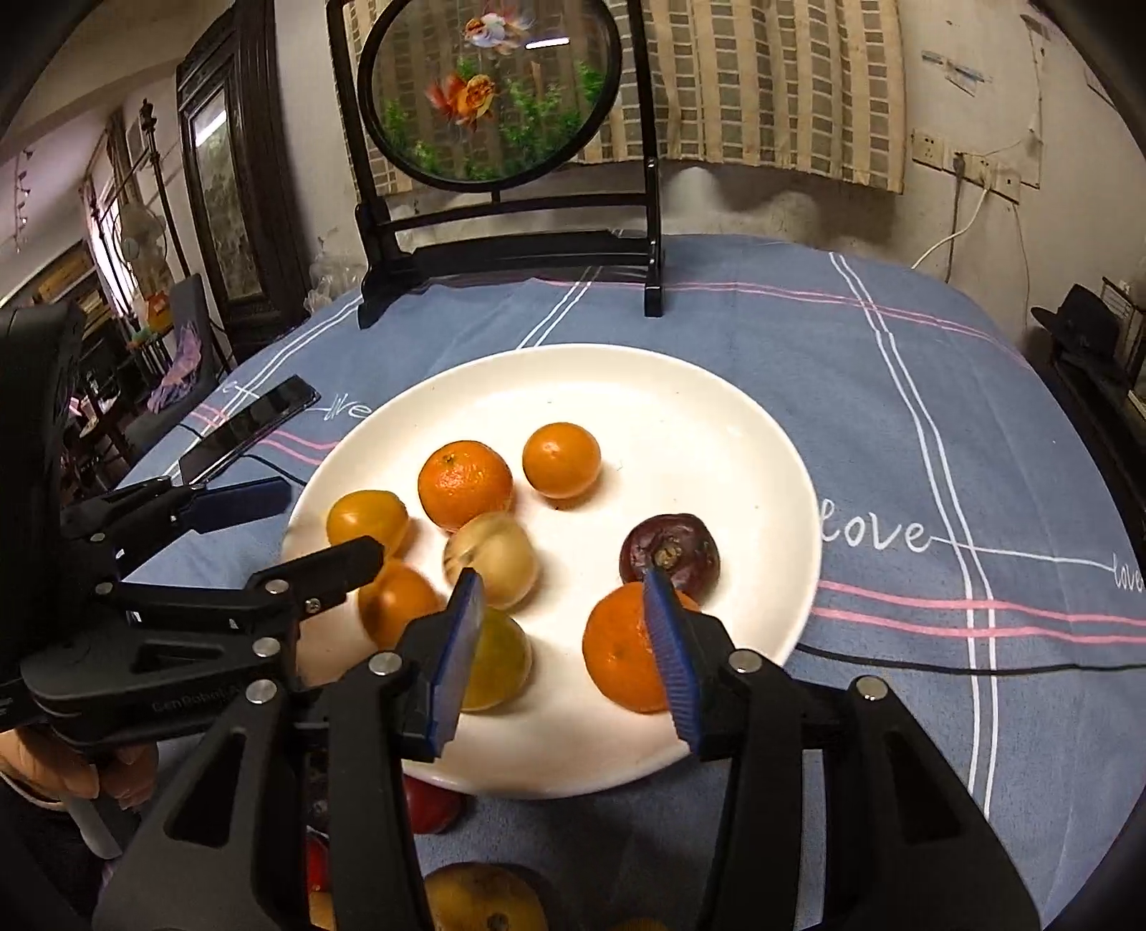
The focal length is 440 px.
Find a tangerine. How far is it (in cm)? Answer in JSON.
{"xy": [463, 483], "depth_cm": 19.5}
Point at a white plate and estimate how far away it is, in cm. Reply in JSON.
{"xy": [682, 437], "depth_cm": 23.8}
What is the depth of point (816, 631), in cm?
15.5
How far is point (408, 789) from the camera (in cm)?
11.0
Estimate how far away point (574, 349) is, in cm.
27.9
